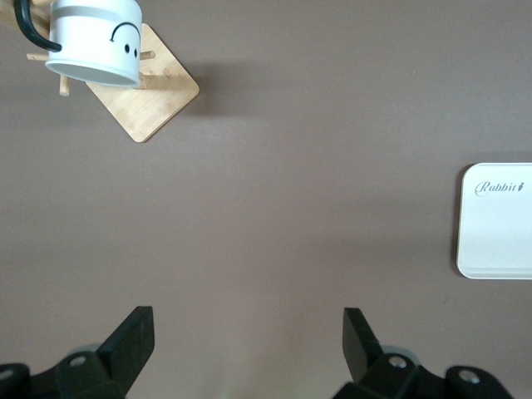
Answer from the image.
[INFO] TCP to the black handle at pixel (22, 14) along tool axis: 14.4 centimetres
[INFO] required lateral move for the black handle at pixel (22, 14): Left
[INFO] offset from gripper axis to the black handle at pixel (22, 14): 21.1 centimetres to the left, 22.0 centimetres up
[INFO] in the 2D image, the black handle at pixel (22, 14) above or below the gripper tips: Above
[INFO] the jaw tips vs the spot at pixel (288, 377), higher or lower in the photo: Higher
